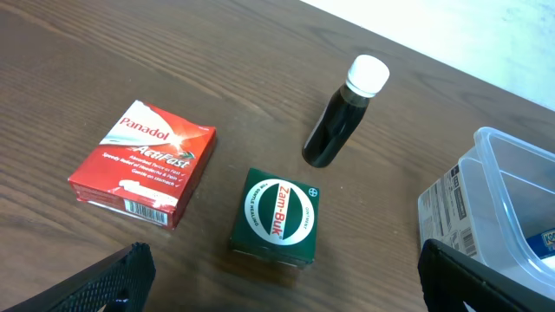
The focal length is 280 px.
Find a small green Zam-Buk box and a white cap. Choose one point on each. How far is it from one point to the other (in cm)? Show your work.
Small green Zam-Buk box: at (274, 230), depth ≈ 20.5 cm
White cap: at (368, 72), depth ≈ 21.8 cm
Gap in the image plane ≈ 14.0 cm
Depth gap = 21.8 - 20.5 = 1.3 cm
Straight-line distance = sqrt(gap in the image plane^2 + depth gap^2) = sqrt(14.0^2 + 1.3^2) = 14.1 cm
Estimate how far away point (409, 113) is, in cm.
40.1
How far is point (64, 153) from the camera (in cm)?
22.0
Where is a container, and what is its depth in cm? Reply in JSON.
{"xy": [486, 207], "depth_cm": 21.1}
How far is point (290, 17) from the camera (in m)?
0.476
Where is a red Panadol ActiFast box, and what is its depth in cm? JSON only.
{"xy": [135, 178], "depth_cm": 19.4}
